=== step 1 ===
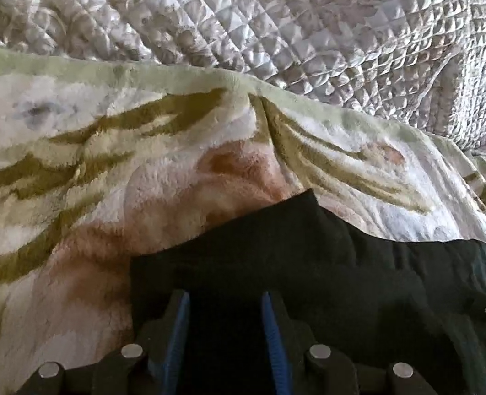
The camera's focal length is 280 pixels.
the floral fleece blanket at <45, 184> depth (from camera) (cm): 14.8
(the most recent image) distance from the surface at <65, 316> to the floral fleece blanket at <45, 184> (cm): 8.9
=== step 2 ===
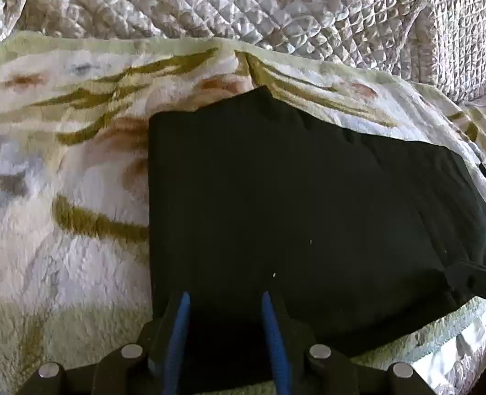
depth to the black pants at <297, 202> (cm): 18.2
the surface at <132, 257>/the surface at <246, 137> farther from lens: surface at <246, 137>
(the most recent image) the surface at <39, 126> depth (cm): 19.6
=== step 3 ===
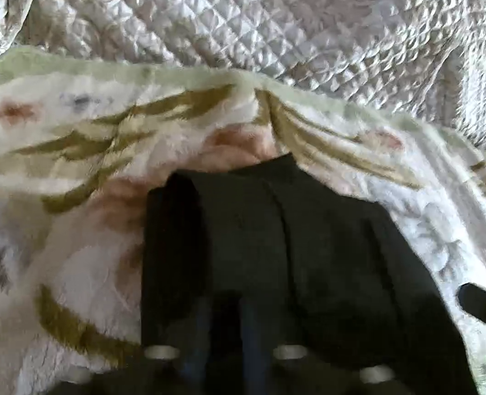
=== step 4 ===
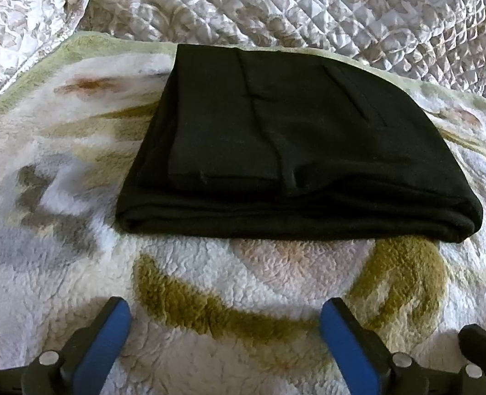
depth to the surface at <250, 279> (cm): 12.1
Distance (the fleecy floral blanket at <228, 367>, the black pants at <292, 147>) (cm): 10.2
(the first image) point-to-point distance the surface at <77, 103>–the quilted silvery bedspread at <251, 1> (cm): 27.1
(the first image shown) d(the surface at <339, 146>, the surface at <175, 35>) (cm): 25.3
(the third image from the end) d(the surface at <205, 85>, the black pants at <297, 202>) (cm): 18.2
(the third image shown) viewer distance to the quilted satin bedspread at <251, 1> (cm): 37.0
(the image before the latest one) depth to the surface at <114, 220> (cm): 18.0
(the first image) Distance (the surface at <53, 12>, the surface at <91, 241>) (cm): 32.2
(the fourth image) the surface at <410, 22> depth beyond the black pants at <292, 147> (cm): 20.9
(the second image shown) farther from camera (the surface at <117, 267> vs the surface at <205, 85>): surface at <205, 85>
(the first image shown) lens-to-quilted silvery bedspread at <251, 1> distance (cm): 32.3
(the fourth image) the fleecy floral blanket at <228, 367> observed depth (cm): 9.0
